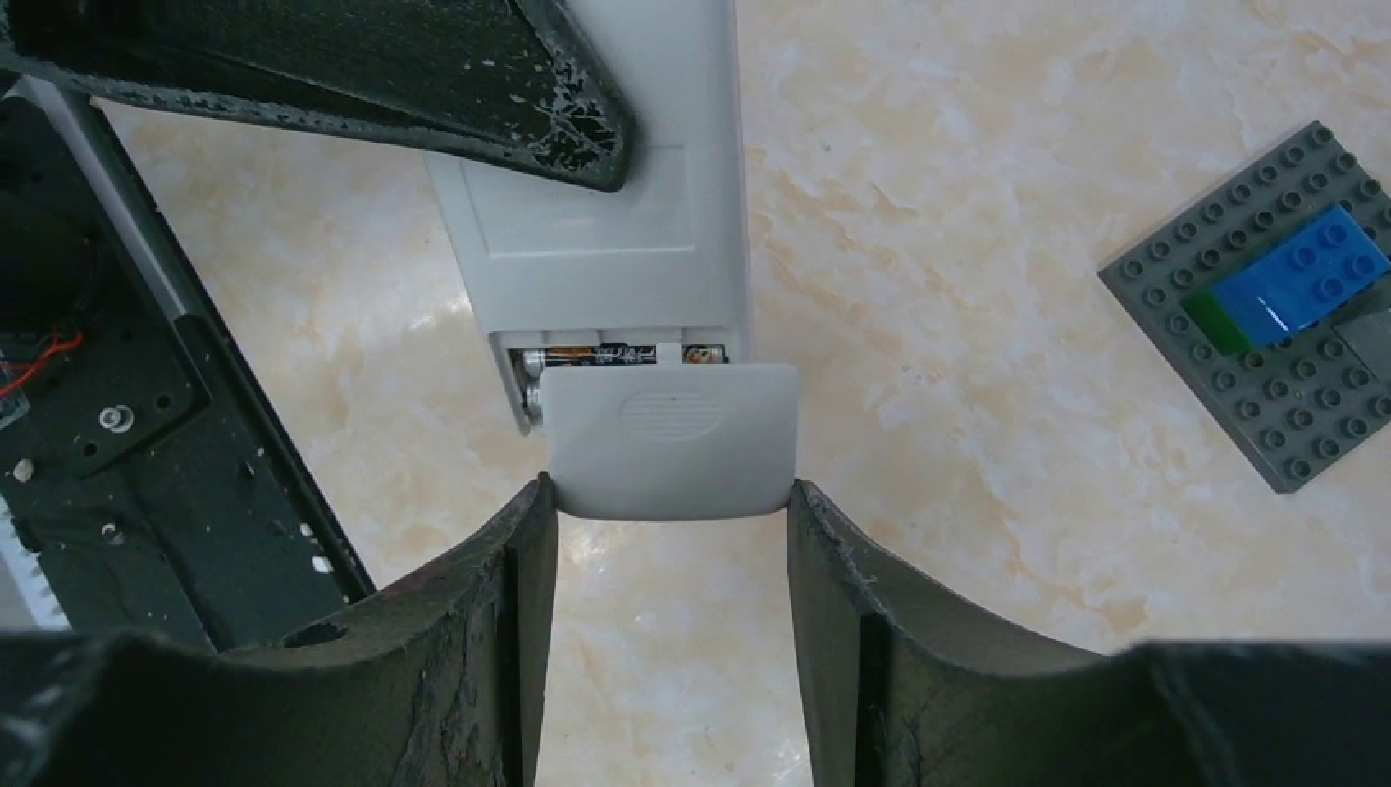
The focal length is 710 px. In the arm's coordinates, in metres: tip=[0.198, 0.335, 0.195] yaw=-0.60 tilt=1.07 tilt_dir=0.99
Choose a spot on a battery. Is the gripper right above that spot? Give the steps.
Battery: pixel (615, 353)
Where the gripper would land: (677, 496)
Error right in the image ≈ -0.011 m
Error up in the image ≈ 0.026 m
Image right, in the arm's axes = (cos(yaw), sin(yaw)) = (cos(-0.60), sin(-0.60)) = (0.825, -0.565)
Image up, in the arm's axes = (-sin(yaw), cos(yaw)) = (0.565, 0.825)
Move = error right × image right + error up × image up = -0.011 × (0.825, -0.565) + 0.026 × (0.565, 0.825) = (0.006, 0.028) m
Target = tip + move = (0.198, 0.335) + (0.006, 0.028) = (0.204, 0.363) m
Length of the move = √(0.006² + 0.028²) = 0.029 m
Lined up (within 0.02 m)? 0.029 ≥ 0.02, so no
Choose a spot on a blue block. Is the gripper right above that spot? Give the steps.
Blue block: pixel (1286, 291)
Where the gripper would land: (677, 496)
Error right in the image ≈ 0.241 m
Error up in the image ≈ 0.092 m
Image right, in the arm's axes = (cos(yaw), sin(yaw)) = (cos(-0.60), sin(-0.60)) = (0.825, -0.565)
Image up, in the arm's axes = (-sin(yaw), cos(yaw)) = (0.565, 0.825)
Move = error right × image right + error up × image up = 0.241 × (0.825, -0.565) + 0.092 × (0.565, 0.825) = (0.251, -0.060) m
Target = tip + move = (0.198, 0.335) + (0.251, -0.060) = (0.449, 0.275) m
Length of the move = √(0.251² + (-0.060)²) = 0.258 m
Lined up (within 0.02 m)? 0.258 ≥ 0.02, so no
